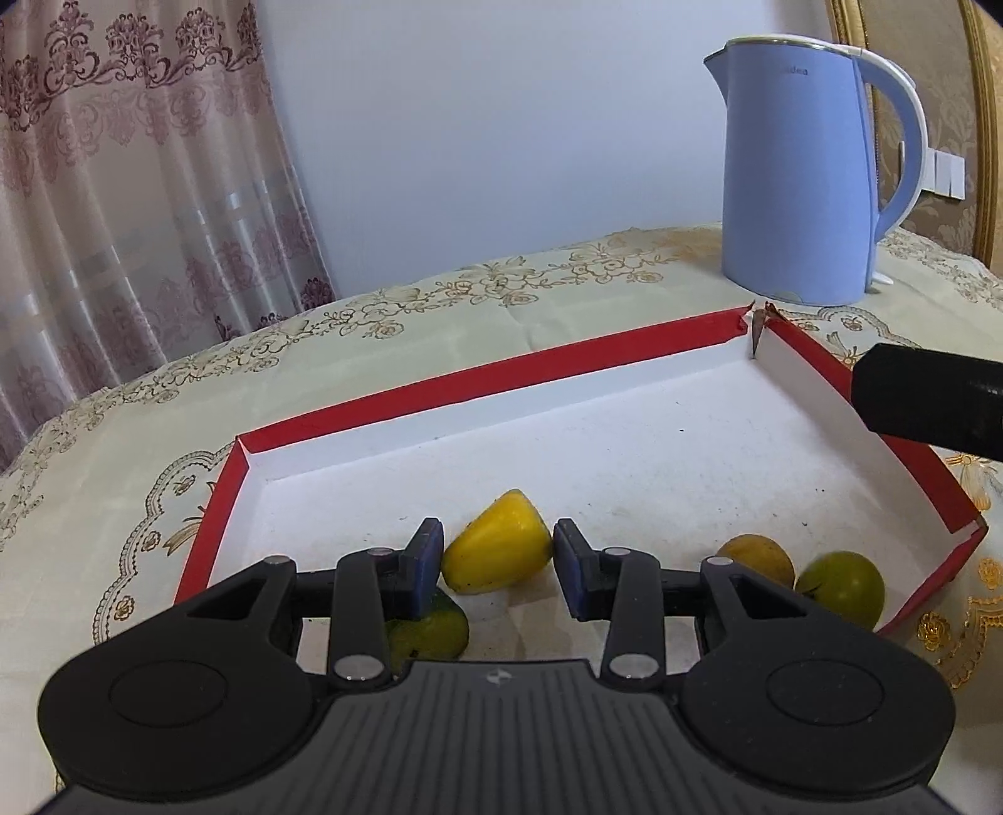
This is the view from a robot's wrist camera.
Viewing this photo the right way up, on which side of the yellow fruit near (503, 547) does the blue electric kettle appear: right or left? Answer: Right.
Suppose a gust pushed the blue electric kettle rightward in the camera's view. Would that bring it nearer to the yellow fruit near (503, 547) side to side? Answer: No.
Does a band rising from the image's bottom edge touch the blue electric kettle before it touches the green tomato near (844, 584)? Answer: No.
Pushing a blind up over this picture from the bottom, which disappears first: the blue electric kettle or the yellow fruit near (503, 547)? Answer: The yellow fruit.
In a depth image where larger numbers mean farther from the camera, which would have the larger value, the blue electric kettle or the yellow fruit near (503, 547)? Answer: The blue electric kettle.
